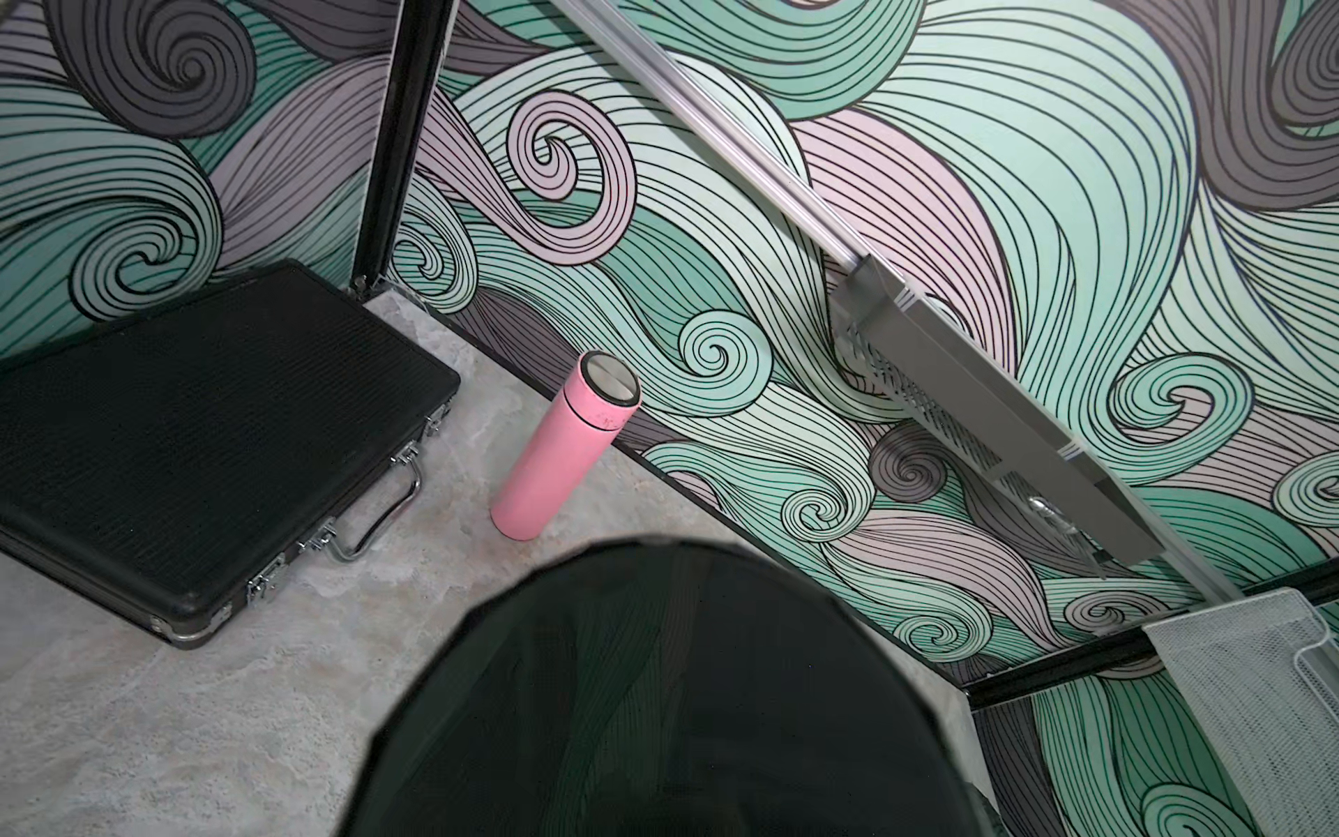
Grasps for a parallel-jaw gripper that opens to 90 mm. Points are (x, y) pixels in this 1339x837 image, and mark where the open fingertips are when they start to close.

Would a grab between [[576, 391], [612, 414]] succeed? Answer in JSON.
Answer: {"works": false, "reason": "too_narrow"}

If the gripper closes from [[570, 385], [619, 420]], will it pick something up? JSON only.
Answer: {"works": false, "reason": "too_narrow"}

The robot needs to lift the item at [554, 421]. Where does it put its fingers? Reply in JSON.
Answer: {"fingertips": [[557, 372], [633, 430]]}

